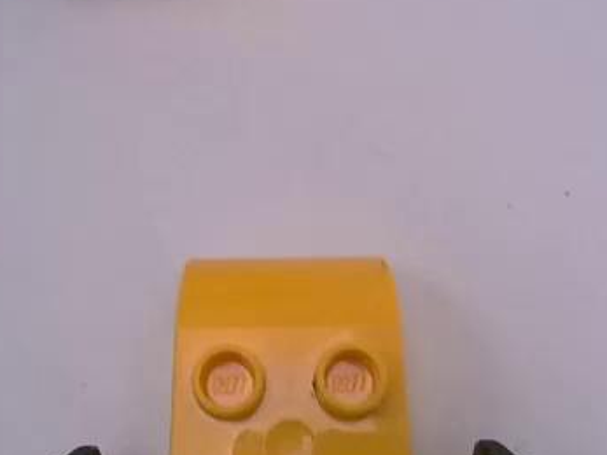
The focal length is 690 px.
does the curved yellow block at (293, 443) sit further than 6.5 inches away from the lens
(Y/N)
N.
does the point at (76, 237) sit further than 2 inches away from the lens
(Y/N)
Y.
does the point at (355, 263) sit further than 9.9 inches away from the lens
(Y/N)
N.
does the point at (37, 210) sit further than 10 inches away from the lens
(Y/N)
N.
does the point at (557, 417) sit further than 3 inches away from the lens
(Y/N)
Y.
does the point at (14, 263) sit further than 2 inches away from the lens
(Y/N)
Y.
